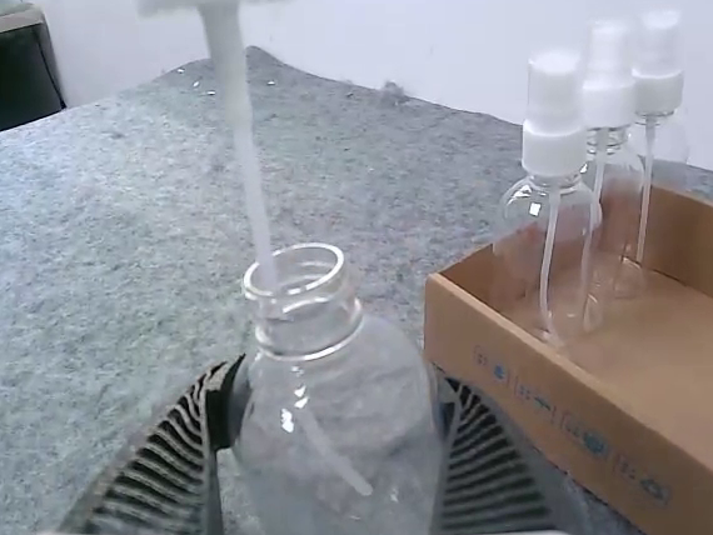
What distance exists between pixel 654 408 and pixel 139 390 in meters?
0.247

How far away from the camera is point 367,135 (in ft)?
1.722

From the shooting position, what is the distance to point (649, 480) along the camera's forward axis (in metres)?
0.201

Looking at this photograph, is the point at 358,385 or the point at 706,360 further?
the point at 706,360

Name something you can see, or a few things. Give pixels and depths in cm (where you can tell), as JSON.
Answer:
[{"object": "box wall", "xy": [533, 376], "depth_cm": 23.0}, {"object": "clear bottle", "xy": [327, 400]}]

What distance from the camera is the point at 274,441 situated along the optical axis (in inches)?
4.29

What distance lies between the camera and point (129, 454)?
0.312 ft

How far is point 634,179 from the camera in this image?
0.281m

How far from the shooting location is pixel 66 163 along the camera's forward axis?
0.503 metres

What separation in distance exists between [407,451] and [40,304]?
31.4 centimetres

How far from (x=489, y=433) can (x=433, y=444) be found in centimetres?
1.5

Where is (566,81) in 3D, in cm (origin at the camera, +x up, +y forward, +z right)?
(6.8, 20.7, 7.7)

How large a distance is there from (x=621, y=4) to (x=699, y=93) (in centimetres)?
8.5

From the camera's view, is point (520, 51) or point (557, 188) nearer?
point (557, 188)

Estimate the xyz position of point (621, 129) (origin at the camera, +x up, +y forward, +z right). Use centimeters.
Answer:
(6.0, 24.5, 11.5)

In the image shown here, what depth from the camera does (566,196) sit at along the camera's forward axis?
0.234 m

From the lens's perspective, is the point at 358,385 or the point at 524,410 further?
the point at 524,410

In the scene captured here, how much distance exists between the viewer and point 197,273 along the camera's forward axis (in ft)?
1.193
